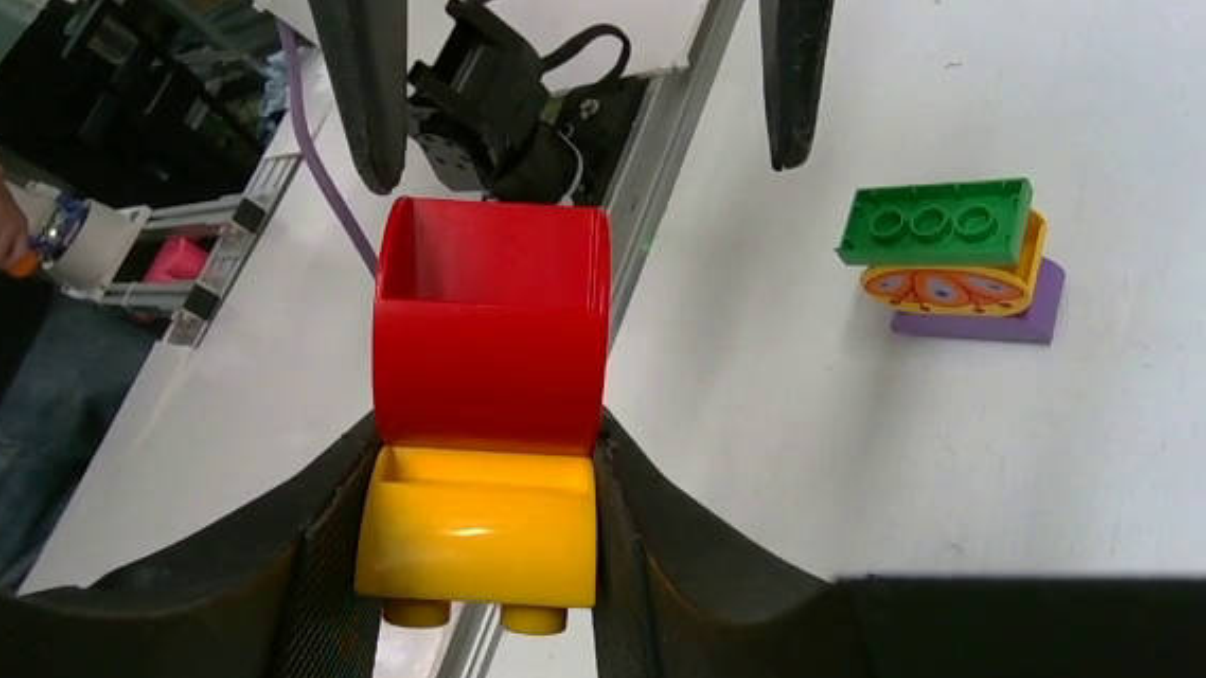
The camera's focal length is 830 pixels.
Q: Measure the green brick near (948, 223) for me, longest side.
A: 6.5 centimeters
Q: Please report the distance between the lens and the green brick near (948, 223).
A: 30.9 centimeters
